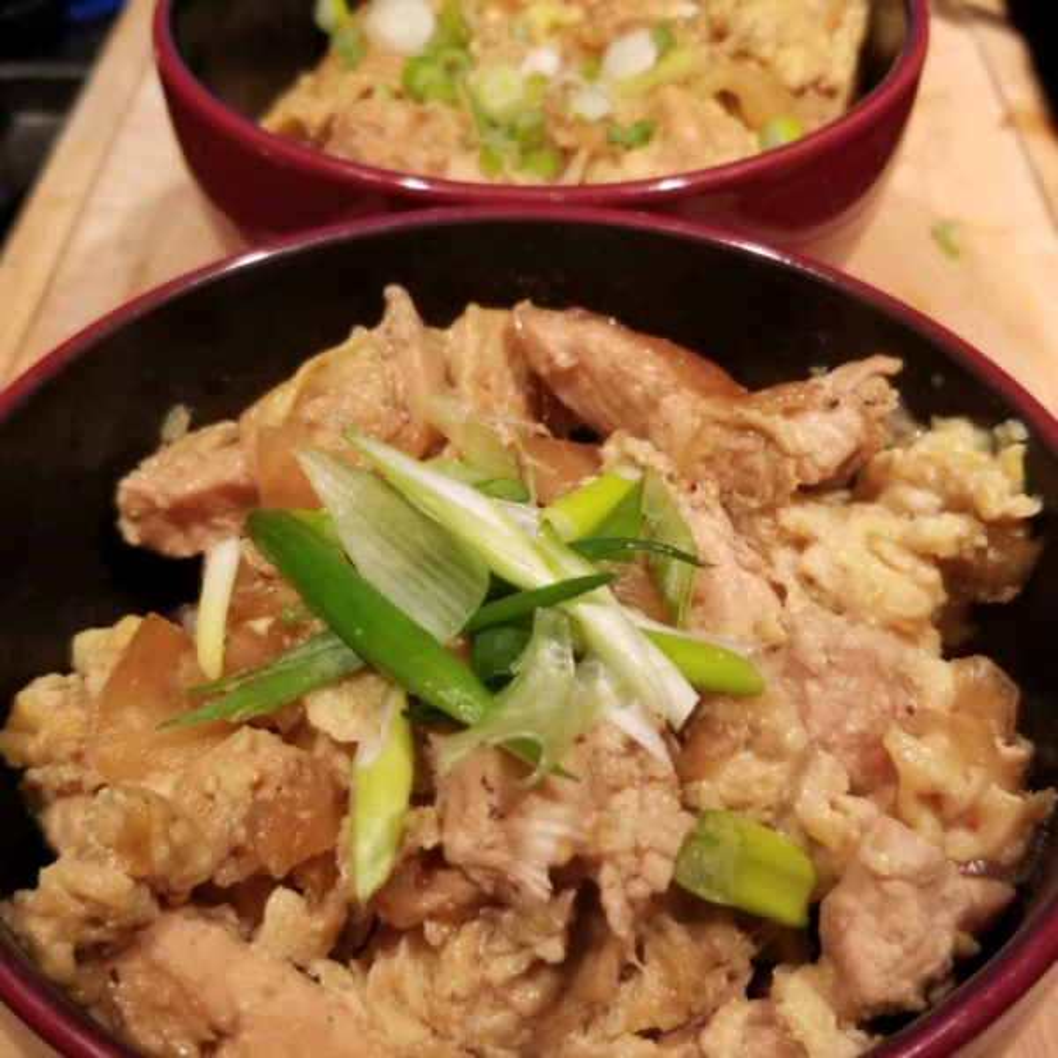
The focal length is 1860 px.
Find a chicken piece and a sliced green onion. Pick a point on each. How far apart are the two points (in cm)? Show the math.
Chicken piece: at (293, 411), depth ≈ 26.9 cm
Sliced green onion: at (538, 573), depth ≈ 22.6 cm
Offset across the image ≈ 4.2 cm
Depth offset = 26.9 - 22.6 = 4.3 cm
Total distance = sqrt(offset across the image^2 + depth offset^2) = sqrt(4.2^2 + 4.3^2) = 6.0 cm
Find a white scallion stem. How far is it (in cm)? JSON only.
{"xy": [216, 605], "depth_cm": 24.4}
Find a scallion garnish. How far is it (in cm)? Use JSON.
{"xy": [367, 616], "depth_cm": 22.4}
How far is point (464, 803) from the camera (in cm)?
21.4
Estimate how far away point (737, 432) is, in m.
0.25
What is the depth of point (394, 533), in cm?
23.4
